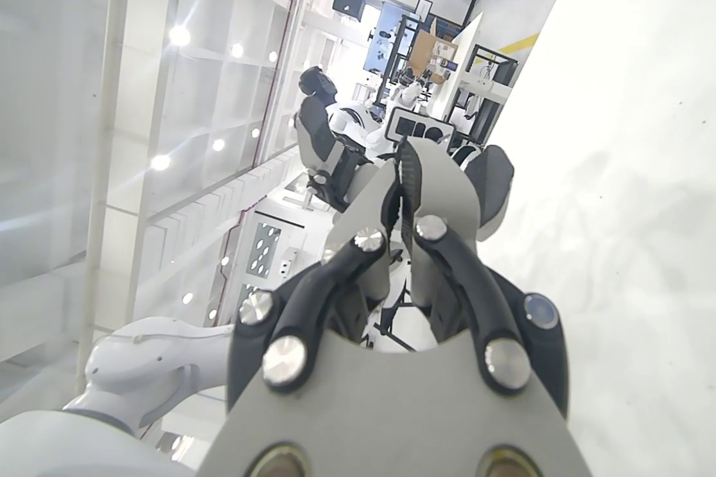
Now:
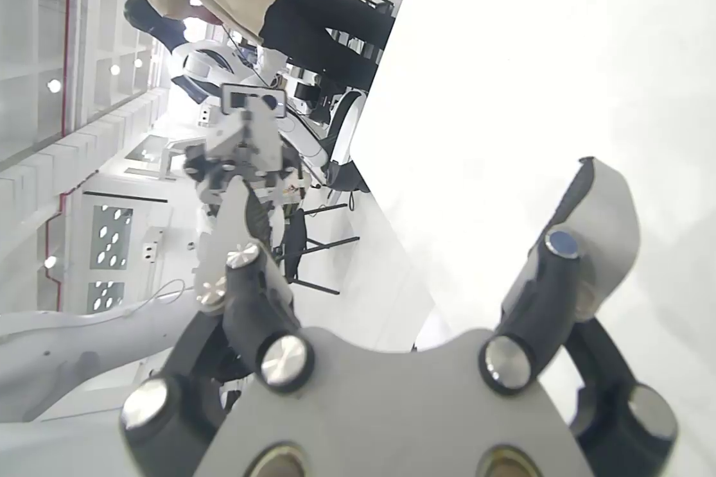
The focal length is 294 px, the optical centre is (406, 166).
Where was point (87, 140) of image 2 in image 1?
[265, 172]
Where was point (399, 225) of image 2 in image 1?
hidden
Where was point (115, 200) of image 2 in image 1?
[271, 220]
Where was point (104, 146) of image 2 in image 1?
[273, 178]
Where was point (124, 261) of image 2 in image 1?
[267, 271]
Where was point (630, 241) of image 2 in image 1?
moved
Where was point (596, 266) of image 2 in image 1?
moved
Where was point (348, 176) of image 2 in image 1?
hidden
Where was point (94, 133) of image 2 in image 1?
[270, 168]
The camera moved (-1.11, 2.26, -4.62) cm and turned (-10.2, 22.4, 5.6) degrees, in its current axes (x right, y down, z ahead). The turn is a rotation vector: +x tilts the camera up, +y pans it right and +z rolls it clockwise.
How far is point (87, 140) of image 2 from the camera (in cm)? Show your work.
Same point in image 1: (265, 172)
Lens distortion: too large to triangulate
Estimated depth ≈ 390.4 cm
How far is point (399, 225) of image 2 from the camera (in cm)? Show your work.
Same point in image 1: hidden, so can't triangulate
Estimated depth ≈ 43.5 cm
